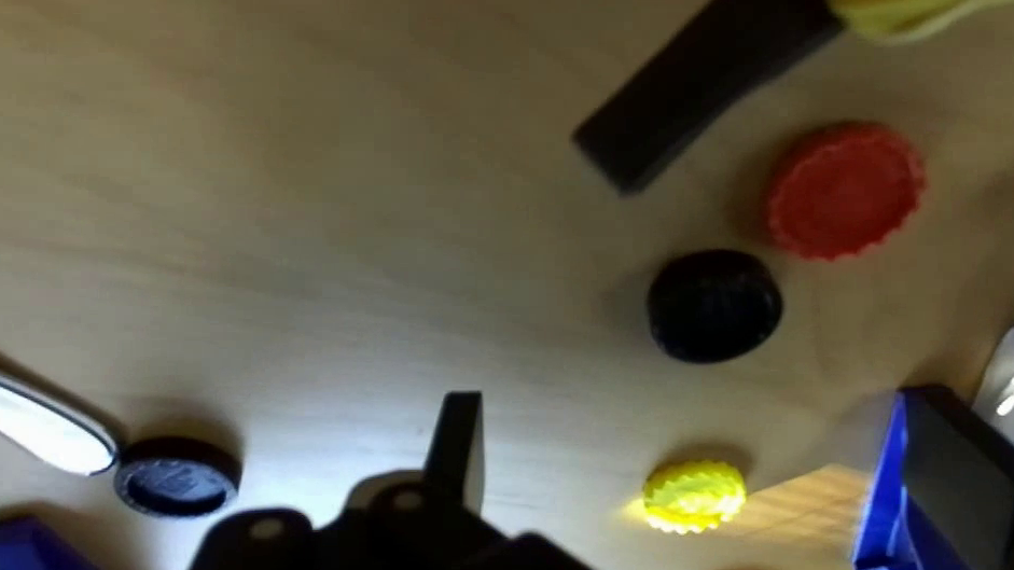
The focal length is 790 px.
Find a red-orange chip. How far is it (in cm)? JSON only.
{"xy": [845, 190], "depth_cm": 16.3}
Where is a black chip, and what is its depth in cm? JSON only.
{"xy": [714, 307], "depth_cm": 18.1}
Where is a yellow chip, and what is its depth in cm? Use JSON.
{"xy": [695, 496], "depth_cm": 24.2}
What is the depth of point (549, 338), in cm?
19.4
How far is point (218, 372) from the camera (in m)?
0.194
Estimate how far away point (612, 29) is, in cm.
13.9
